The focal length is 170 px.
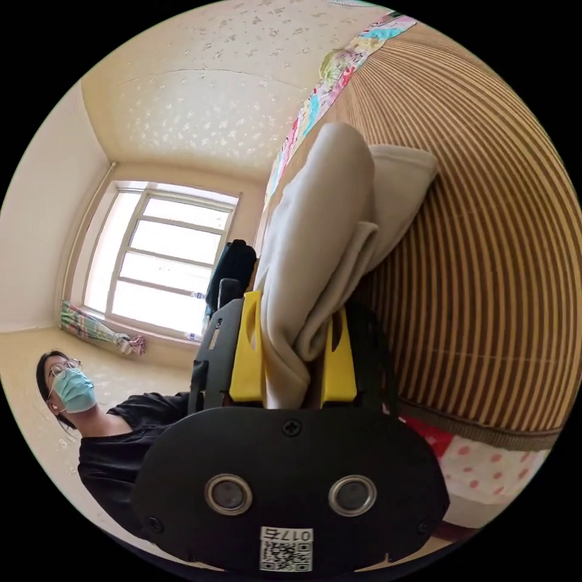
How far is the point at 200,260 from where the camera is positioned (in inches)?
76.90

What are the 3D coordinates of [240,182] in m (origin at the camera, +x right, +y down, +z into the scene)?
(-0.638, -1.499, 1.879)

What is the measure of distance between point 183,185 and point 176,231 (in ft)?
2.035

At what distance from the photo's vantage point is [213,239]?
6.593ft

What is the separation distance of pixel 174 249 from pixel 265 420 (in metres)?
2.400

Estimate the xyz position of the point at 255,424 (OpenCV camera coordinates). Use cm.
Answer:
(-1.1, 4.0, 4.4)

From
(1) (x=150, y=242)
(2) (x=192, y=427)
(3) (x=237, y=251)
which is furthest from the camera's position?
(1) (x=150, y=242)

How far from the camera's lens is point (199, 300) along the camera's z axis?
75.99 inches

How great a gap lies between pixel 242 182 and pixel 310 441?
2477 millimetres

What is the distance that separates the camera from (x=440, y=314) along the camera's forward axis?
0.283 feet

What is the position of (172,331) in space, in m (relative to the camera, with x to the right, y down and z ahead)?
(-1.477, 0.428, 1.824)

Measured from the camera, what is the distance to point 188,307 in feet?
6.233

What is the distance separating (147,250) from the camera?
1.702 metres

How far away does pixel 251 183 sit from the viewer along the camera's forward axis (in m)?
1.916

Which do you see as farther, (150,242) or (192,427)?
(150,242)

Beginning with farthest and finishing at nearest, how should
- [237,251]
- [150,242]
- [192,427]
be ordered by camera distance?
[150,242]
[237,251]
[192,427]

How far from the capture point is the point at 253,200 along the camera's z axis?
192.3cm

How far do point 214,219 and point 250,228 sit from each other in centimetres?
58.6

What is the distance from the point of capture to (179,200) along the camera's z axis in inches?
71.84

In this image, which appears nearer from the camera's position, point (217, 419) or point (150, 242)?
point (217, 419)

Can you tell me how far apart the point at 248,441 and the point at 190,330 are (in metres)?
2.266

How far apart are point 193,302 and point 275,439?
2.223 m

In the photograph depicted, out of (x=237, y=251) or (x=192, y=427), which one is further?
(x=237, y=251)
